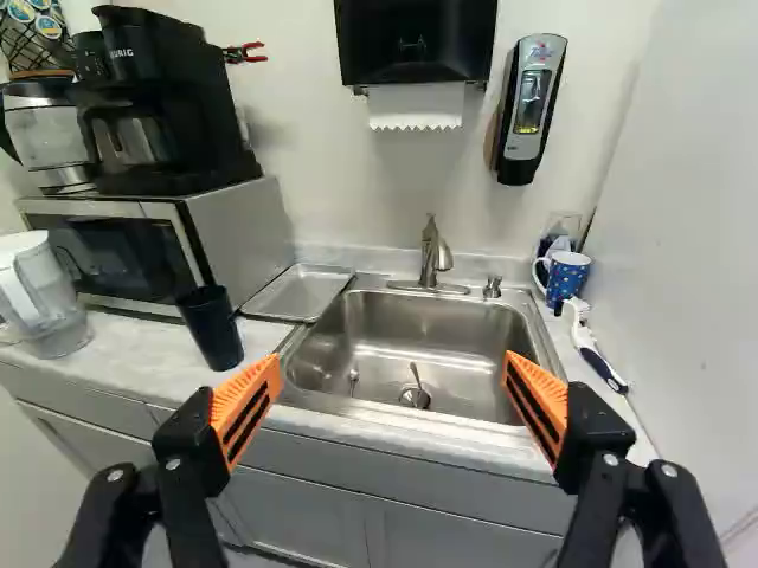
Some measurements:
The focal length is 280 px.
Q: Which direction, right or left, must x grow across the image so that the tap gets a larger x than the dark cup?
A: Right
Q: If a robot misplaced the tap onto the dark cup's location, which direction in the image fixes it, right or left?
A: Right
